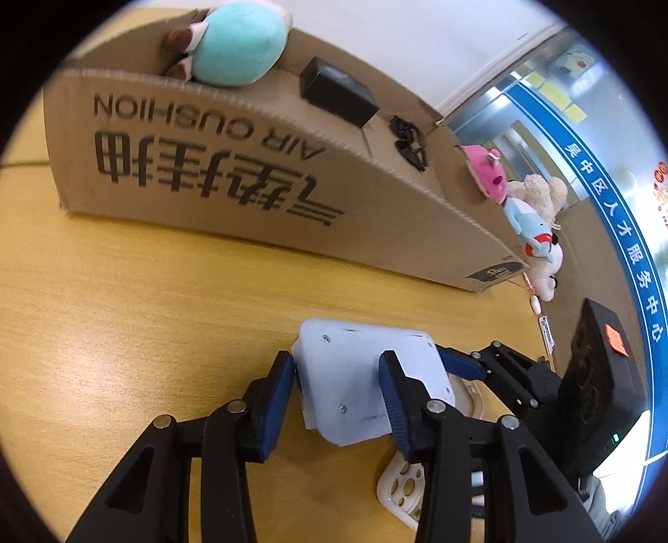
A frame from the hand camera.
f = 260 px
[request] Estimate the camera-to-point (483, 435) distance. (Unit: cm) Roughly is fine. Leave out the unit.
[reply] 6
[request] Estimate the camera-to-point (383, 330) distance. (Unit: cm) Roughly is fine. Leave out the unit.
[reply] 14
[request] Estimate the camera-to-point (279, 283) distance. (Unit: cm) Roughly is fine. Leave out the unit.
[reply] 15
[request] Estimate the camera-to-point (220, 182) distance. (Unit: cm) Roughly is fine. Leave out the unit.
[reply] 10
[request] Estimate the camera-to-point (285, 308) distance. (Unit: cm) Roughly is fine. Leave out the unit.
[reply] 14
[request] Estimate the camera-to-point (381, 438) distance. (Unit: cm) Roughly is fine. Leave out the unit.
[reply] 14
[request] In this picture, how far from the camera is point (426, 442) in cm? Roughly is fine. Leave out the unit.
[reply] 6
